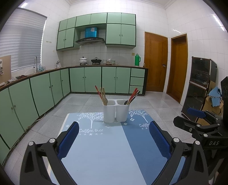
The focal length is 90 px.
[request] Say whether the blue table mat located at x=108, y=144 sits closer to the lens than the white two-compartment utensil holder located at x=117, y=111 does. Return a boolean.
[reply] True
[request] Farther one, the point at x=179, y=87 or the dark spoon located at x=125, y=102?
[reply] point at x=179, y=87
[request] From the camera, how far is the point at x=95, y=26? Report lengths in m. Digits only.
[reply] 1.893
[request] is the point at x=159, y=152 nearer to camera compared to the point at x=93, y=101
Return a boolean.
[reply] True
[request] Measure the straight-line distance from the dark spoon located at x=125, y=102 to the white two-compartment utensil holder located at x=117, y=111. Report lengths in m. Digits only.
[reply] 0.075
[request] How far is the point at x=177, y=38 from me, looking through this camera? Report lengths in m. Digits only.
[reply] 1.726
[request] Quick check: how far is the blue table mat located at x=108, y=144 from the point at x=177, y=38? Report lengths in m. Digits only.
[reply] 3.187
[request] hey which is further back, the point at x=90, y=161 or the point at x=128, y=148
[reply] point at x=128, y=148
